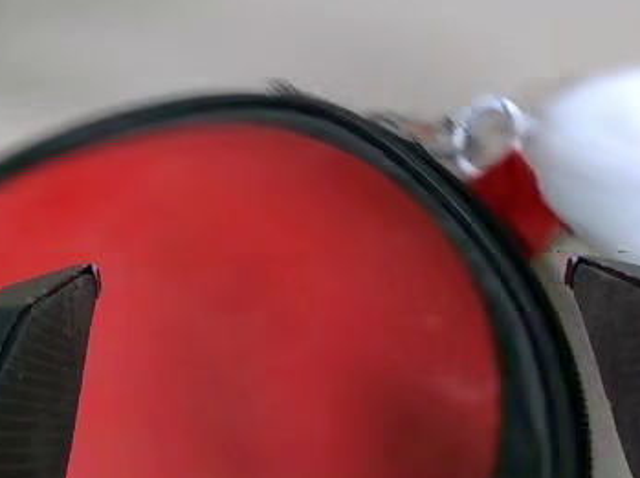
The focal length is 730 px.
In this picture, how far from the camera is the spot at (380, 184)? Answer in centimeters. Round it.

18 cm, roughly.

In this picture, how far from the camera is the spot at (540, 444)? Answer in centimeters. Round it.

15 cm, roughly.

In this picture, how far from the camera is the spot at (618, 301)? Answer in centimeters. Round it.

10 cm, roughly.

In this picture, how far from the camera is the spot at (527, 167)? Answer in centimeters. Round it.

20 cm, roughly.

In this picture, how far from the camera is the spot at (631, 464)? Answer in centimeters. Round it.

9 cm, roughly.

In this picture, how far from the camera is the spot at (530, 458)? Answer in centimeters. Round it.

15 cm, roughly.

